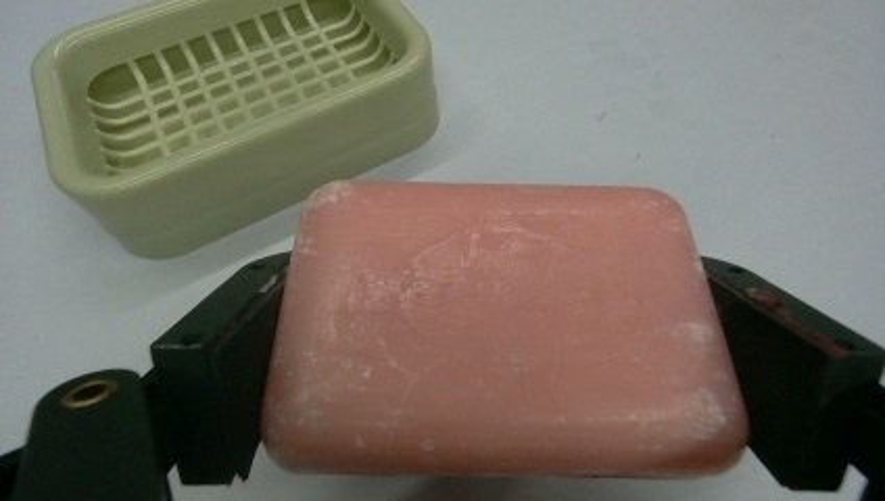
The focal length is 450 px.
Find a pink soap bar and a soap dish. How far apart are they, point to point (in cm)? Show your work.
Pink soap bar: at (501, 347), depth ≈ 6.4 cm
Soap dish: at (220, 103), depth ≈ 16.2 cm
Difference in the image plane ≈ 11.0 cm
Depth difference = 16.2 − 6.4 = 9.8 cm
Straight-line distance = √(difference in the image plane² + depth difference²) = √(11.0² + 9.8²) = 14.7 cm
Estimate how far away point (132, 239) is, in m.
0.140
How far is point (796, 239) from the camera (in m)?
0.149
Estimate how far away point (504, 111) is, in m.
0.179
